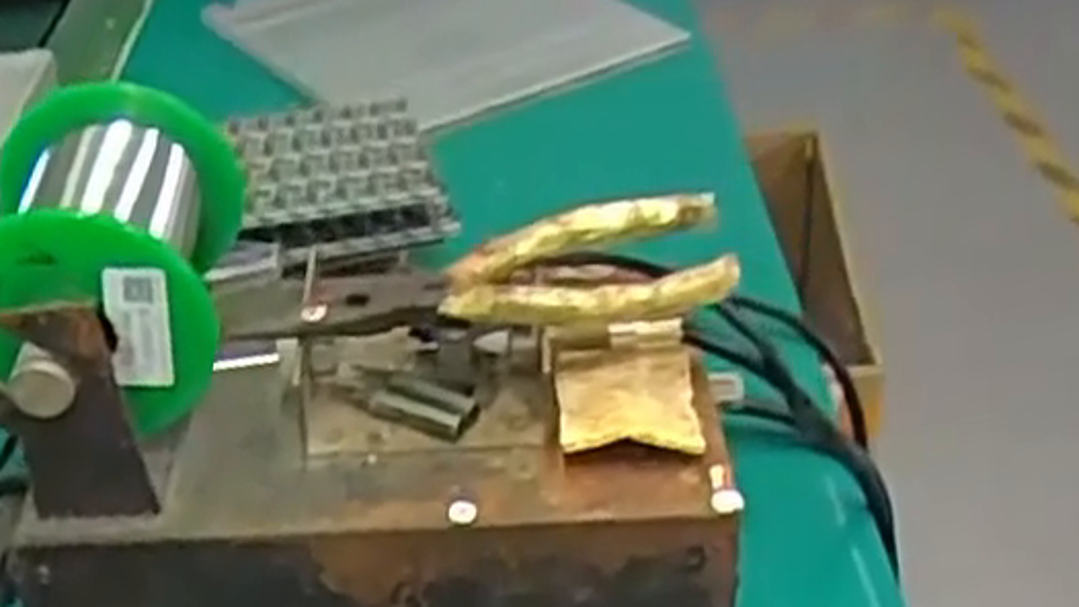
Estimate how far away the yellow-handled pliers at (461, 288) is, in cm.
39.1
